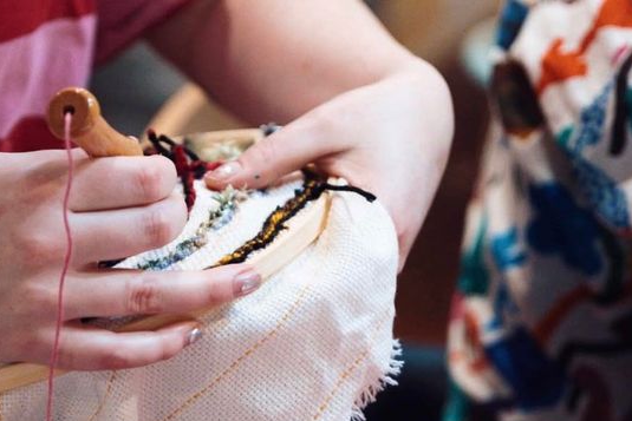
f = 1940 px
closer to camera: the surface at x=72, y=5 or the wooden needle handle located at x=88, y=125?
(A) the wooden needle handle located at x=88, y=125
(B) the surface at x=72, y=5
Answer: A
How far do you reckon the wooden embroidery hoop located at x=33, y=372 is from the wooden needle handle located at x=88, y=125?
(A) 24.3 cm
(B) 12.3 cm
Answer: B
I'm trying to figure out if the surface at x=287, y=270 or the surface at x=49, y=24 is closer to the camera. Which?
(A) the surface at x=49, y=24
(B) the surface at x=287, y=270
Answer: B
Can you measure the surface at x=72, y=5 to the surface at x=287, y=270?
(A) 38.0 cm
(B) 24.9 cm
Answer: B
